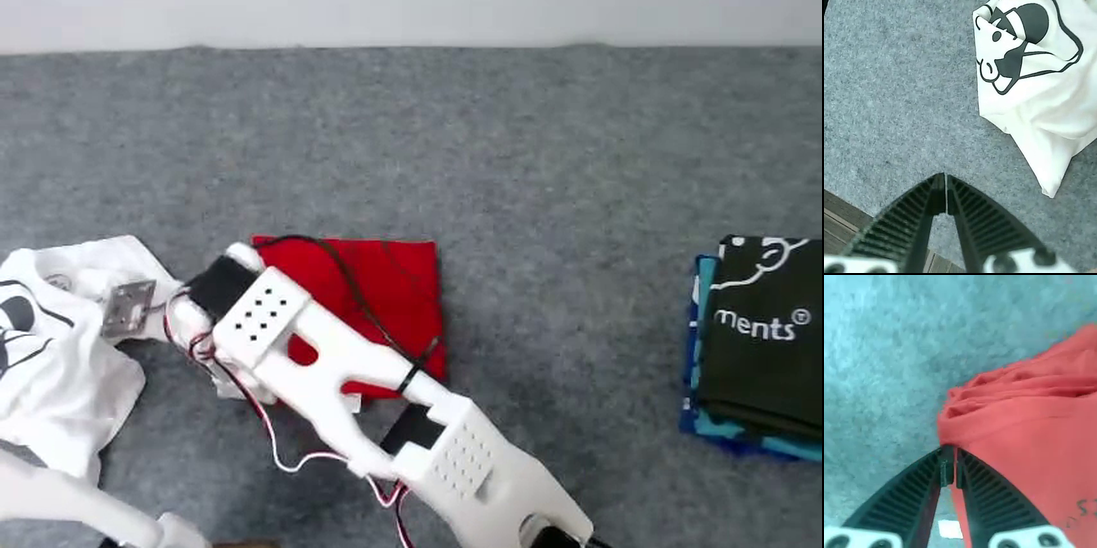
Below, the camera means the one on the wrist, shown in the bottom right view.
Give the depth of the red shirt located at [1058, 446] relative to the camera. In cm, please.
Approximately 15.5 cm.

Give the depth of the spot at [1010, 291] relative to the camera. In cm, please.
Approximately 12.7 cm.

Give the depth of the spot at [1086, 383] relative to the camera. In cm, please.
Approximately 13.5 cm.

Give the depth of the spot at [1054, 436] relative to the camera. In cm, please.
Approximately 15.2 cm.

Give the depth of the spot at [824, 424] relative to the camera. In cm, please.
Approximately 16.8 cm.

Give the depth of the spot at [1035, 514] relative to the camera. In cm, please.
Approximately 8.4 cm.

